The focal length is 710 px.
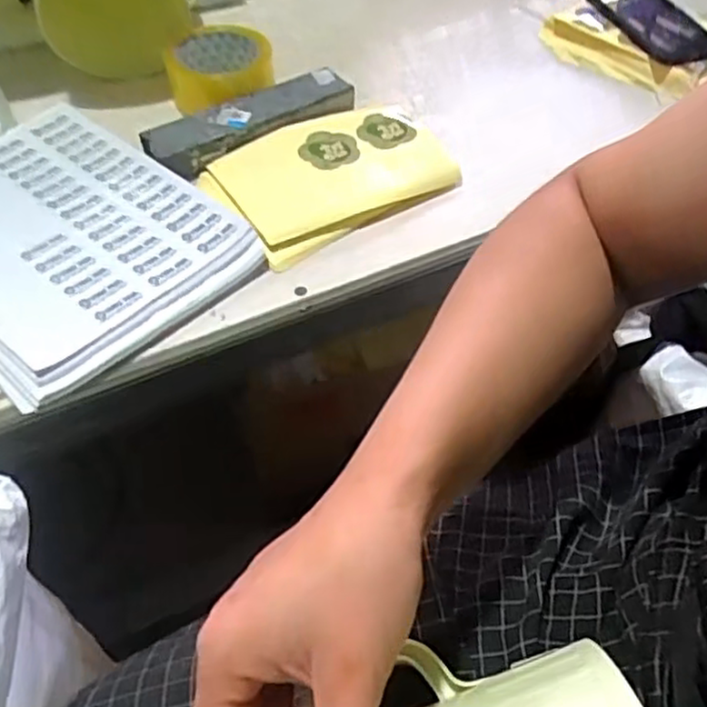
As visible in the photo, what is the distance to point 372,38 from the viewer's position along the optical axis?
1.038 meters

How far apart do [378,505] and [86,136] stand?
1.766 ft

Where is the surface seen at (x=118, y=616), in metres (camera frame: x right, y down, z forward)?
(-0.318, 0.358, 0.969)

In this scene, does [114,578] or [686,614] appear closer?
[686,614]

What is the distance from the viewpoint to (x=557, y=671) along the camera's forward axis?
32.1 centimetres

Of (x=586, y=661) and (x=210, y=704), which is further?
(x=586, y=661)

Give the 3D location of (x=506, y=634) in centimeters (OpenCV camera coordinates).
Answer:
(8.8, 16.2, 40.0)

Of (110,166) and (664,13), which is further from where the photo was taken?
(664,13)

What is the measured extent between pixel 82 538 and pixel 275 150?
585 millimetres

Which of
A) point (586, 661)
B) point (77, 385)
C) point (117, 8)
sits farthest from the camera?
point (117, 8)

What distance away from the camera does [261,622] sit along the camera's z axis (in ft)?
0.880

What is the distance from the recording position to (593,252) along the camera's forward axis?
36.0 cm

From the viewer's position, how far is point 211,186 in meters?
0.629

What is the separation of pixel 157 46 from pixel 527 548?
650 mm

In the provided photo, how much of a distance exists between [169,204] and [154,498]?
483 mm

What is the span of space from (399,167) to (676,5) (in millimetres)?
622

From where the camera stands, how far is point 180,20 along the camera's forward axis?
75.1cm

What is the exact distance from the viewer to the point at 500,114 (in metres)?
0.765

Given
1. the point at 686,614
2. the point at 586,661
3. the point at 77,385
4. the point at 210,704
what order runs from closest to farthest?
the point at 210,704 < the point at 586,661 < the point at 686,614 < the point at 77,385

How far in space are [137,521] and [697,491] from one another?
2.505 ft

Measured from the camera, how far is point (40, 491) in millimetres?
895

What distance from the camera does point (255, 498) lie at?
1.005 meters

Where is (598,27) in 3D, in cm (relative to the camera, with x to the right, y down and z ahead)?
(27.6, -36.5, 80.0)
